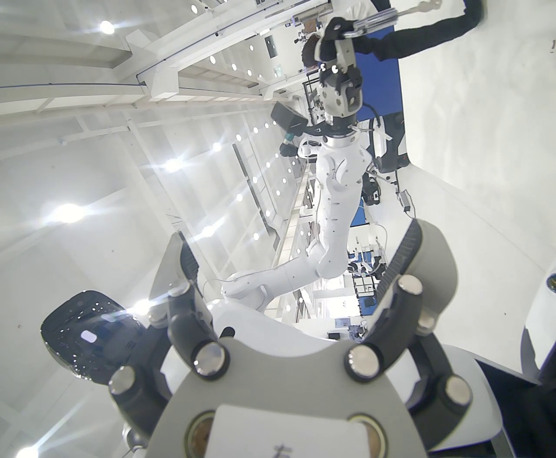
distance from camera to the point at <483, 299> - 126 cm
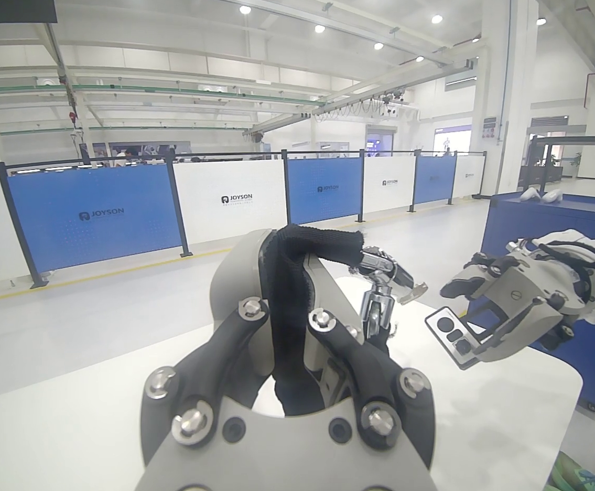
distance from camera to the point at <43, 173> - 221 cm
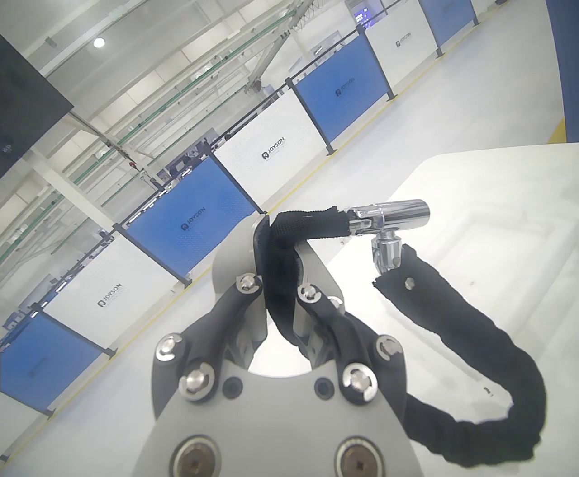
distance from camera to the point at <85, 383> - 289 cm
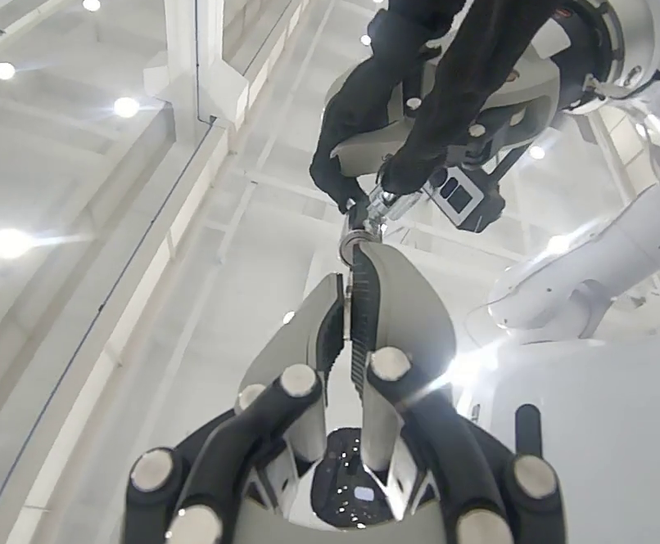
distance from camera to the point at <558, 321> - 53 cm
